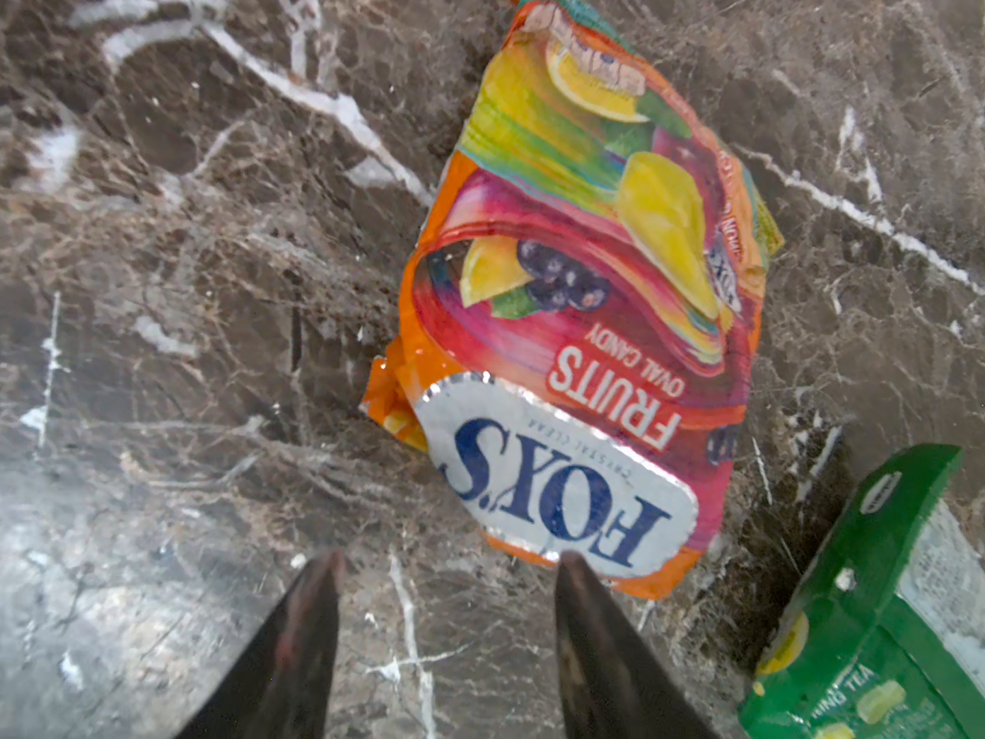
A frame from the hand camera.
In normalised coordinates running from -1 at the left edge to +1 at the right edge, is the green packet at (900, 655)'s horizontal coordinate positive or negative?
Positive
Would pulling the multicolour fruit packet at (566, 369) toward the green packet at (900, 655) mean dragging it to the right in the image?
Yes
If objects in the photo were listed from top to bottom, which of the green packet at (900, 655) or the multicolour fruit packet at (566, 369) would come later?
The green packet
